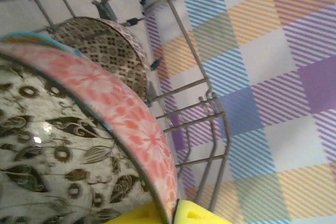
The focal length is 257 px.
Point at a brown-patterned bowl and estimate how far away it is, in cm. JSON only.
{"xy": [105, 44], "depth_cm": 25.5}
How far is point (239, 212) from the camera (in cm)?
52.0
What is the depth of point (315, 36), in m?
0.46
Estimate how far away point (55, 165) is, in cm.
14.5
